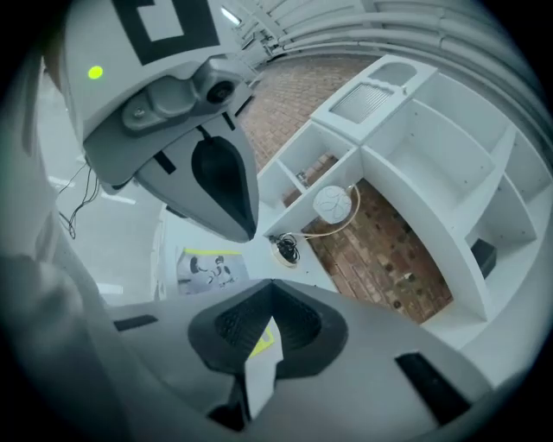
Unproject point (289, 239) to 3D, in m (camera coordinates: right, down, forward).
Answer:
(0.073, 0.102, 0.587)

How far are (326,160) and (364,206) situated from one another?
1.241 feet

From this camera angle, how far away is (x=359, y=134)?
350mm

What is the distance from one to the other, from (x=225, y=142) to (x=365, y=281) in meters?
0.71

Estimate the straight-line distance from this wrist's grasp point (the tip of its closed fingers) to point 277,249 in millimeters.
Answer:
425

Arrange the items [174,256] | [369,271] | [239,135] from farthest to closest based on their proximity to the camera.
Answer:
[369,271]
[174,256]
[239,135]

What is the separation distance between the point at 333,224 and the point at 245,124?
72.33 inches

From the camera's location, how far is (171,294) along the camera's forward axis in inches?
7.45

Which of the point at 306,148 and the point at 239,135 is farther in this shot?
the point at 306,148

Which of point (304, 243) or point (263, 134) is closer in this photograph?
point (304, 243)

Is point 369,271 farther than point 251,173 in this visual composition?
Yes

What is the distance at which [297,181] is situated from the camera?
504 mm

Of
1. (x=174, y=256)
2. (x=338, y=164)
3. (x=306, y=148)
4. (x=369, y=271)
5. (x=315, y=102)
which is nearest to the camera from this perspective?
(x=174, y=256)

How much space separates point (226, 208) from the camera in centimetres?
9.3

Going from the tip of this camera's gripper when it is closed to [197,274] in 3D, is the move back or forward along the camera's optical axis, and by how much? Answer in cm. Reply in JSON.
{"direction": "forward", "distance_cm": 14.0}

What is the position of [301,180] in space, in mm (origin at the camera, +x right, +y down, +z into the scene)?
(122, -158, 553)

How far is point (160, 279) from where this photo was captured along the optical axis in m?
0.20

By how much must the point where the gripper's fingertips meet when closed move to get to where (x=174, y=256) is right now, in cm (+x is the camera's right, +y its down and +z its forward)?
(-20.8, 3.3, 13.1)

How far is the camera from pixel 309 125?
1.693ft

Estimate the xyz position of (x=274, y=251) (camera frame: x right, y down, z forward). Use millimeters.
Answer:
(2, 143, 532)

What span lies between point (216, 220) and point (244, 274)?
0.979ft

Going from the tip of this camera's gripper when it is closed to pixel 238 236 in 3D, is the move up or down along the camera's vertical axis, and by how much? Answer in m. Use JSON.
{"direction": "up", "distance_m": 0.036}

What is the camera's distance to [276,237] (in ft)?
1.86

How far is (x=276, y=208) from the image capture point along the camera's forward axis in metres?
0.83

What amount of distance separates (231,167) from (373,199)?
68.8 centimetres

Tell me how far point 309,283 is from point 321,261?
0.482 ft

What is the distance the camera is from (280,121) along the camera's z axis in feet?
3.82
